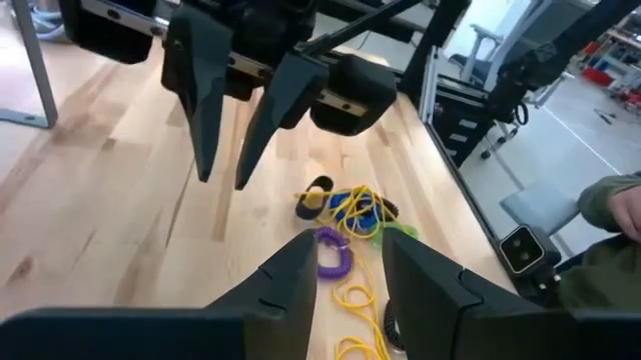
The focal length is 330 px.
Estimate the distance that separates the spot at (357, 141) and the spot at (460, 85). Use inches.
17.6
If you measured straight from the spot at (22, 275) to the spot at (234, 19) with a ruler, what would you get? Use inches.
8.8
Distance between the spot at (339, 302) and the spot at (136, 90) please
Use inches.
14.1
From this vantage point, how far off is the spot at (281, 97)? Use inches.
6.6
